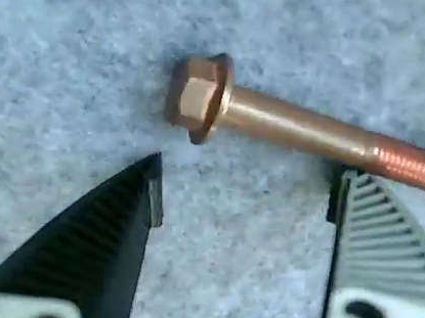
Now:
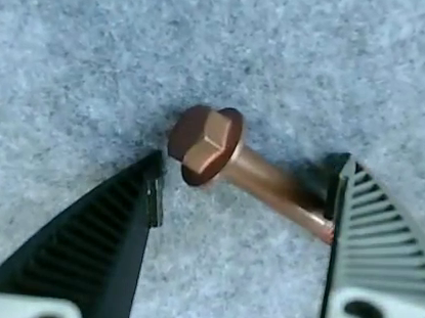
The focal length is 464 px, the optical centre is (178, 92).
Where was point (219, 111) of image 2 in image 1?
moved
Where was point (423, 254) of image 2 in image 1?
on the gripper
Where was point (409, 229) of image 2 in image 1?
on the gripper
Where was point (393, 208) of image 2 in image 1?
on the gripper
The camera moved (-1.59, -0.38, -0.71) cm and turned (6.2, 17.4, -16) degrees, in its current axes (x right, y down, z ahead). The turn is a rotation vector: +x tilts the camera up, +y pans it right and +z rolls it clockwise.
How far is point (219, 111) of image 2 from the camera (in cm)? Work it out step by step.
Same point in image 1: it moved, so can't triangulate
Estimated depth ≈ 11.5 cm
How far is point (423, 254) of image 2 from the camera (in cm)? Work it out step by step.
Same point in image 1: it moves with the camera, so can't triangulate
Estimated depth ≈ 8.9 cm
